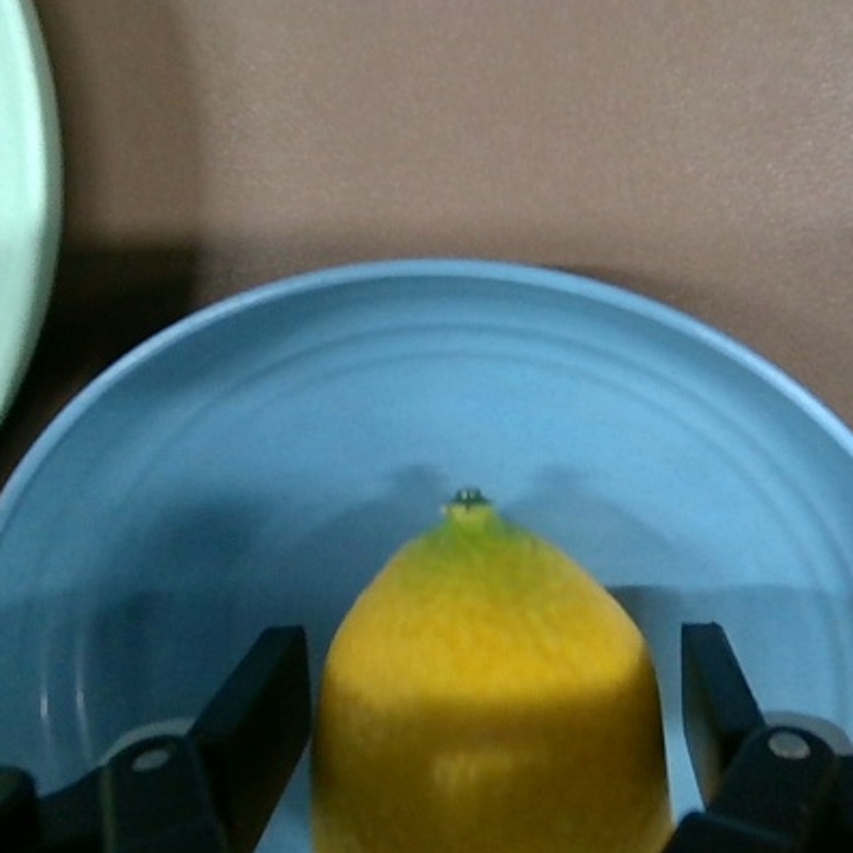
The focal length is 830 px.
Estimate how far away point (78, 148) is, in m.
0.166
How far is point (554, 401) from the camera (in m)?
0.156
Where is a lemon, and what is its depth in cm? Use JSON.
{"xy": [494, 689], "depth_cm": 11.8}
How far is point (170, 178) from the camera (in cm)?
16.5
